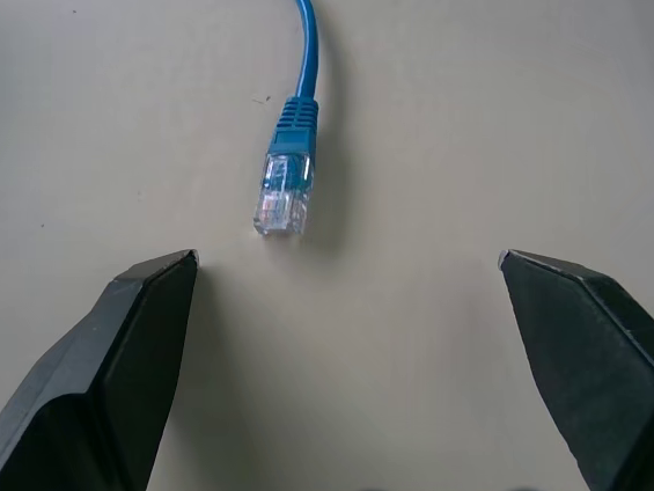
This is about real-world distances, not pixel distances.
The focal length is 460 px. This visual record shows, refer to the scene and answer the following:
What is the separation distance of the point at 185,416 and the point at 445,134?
98mm

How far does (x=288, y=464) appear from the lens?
89mm

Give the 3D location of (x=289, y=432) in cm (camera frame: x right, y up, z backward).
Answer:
(-0.8, -3.8, -9.2)

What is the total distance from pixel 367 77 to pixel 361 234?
52mm

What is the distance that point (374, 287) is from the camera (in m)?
0.107

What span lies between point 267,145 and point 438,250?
0.167 feet

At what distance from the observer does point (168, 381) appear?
0.080m

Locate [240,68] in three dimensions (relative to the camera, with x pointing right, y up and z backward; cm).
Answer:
(-2.5, 5.0, -12.8)

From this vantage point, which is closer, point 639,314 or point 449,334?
point 639,314

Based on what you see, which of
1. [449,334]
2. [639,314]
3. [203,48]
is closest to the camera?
[639,314]

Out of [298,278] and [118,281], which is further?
[298,278]

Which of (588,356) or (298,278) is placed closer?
(588,356)

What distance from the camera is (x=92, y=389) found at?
59 millimetres

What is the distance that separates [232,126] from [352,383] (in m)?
0.072

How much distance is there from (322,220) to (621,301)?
64 millimetres

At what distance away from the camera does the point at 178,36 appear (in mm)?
131

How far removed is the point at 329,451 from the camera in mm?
92

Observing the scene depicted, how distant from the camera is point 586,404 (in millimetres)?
74

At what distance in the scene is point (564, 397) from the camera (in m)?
0.080

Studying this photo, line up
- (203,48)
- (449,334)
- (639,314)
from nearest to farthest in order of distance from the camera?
(639,314) → (449,334) → (203,48)

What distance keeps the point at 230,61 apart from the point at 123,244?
6.2 centimetres

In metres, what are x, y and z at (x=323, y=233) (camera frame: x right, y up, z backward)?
(-0.001, 0.003, -0.111)

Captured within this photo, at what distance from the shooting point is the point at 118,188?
0.108m
